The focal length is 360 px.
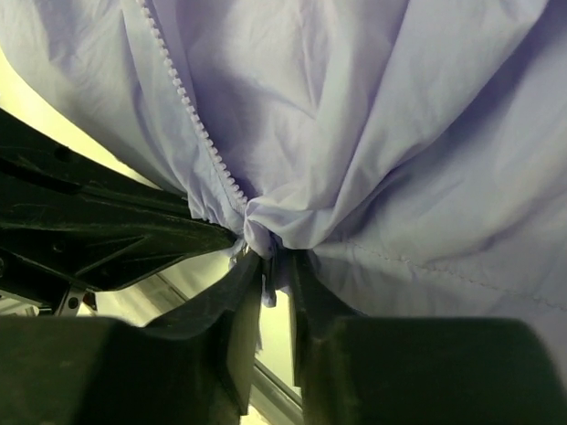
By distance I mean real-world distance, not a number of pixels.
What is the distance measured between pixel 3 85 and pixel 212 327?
0.554 meters

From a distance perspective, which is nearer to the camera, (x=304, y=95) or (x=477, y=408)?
(x=477, y=408)

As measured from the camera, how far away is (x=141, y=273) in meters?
0.188

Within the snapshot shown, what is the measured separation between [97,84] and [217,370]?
0.569 ft

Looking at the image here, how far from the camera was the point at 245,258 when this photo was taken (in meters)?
0.130

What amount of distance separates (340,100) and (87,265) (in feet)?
0.483

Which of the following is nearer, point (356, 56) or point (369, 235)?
point (356, 56)

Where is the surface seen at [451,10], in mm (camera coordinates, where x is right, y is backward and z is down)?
(37, -78, -45)

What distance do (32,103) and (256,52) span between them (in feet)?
1.229

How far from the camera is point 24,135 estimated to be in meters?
0.154

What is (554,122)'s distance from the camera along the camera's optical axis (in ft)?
0.247

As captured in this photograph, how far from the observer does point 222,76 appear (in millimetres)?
147

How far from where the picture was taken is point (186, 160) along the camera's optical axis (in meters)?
0.165

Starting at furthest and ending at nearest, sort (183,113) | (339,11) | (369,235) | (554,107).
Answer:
1. (183,113)
2. (369,235)
3. (339,11)
4. (554,107)

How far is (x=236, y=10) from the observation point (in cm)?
13.2

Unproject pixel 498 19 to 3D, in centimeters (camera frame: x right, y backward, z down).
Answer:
(4.4, -7.3, -4.0)

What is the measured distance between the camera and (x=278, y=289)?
155mm
